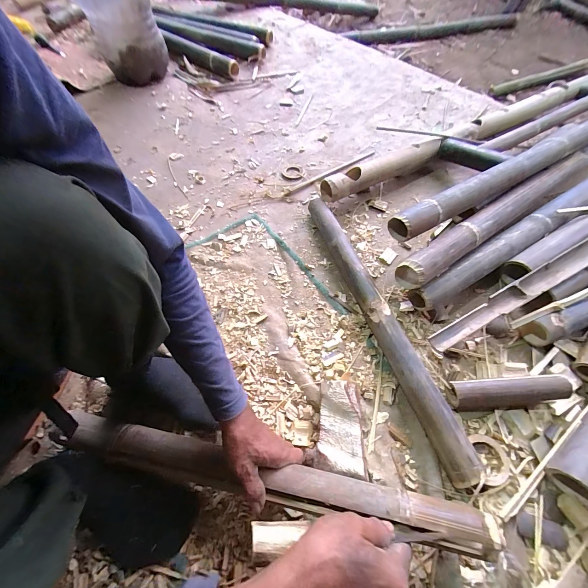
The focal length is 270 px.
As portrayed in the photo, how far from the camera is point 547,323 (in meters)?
0.537

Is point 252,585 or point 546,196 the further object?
point 546,196

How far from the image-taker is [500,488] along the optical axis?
0.438m

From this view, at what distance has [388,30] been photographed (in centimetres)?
172.4

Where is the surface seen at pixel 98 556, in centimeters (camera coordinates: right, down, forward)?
(-28.8, 38.7, 40.5)

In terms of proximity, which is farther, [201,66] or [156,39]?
[201,66]

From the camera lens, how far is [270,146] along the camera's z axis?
35.31 inches

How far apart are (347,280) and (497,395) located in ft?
1.118

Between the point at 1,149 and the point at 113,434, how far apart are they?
0.424m

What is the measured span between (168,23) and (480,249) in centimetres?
157.5

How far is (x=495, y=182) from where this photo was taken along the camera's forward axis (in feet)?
2.069

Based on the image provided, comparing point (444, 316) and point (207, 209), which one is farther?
point (207, 209)

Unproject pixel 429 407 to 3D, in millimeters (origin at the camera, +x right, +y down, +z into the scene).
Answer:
(226, 189, 458)

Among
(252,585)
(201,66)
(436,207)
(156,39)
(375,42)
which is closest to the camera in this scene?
(252,585)

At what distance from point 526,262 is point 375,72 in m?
1.026

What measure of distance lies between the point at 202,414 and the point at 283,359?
0.176 m

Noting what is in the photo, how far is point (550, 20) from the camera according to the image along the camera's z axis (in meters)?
1.591

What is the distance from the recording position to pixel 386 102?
101.6 centimetres

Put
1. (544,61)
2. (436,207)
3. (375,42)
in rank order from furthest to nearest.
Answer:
(375,42)
(544,61)
(436,207)

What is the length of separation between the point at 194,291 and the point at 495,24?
7.835ft

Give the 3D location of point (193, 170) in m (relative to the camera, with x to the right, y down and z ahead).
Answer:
(-0.305, -0.372, 0.829)

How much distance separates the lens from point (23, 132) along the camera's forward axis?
0.519 ft

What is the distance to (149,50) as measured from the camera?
951mm
